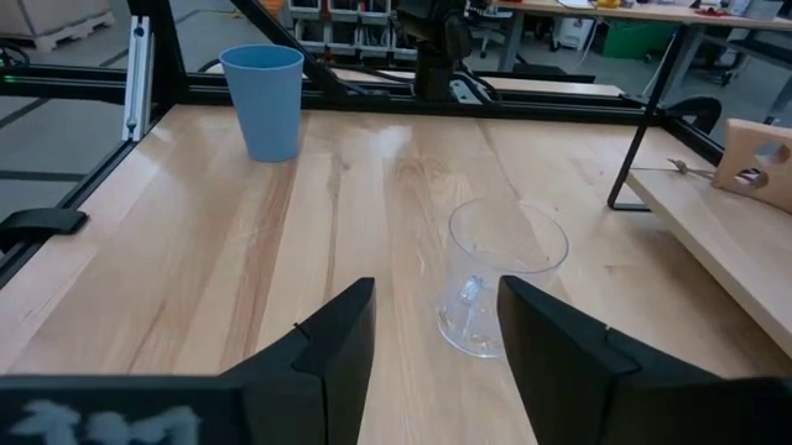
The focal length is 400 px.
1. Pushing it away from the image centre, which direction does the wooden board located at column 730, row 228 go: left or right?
Right
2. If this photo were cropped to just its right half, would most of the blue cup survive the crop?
No
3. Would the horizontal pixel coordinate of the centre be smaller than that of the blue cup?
No
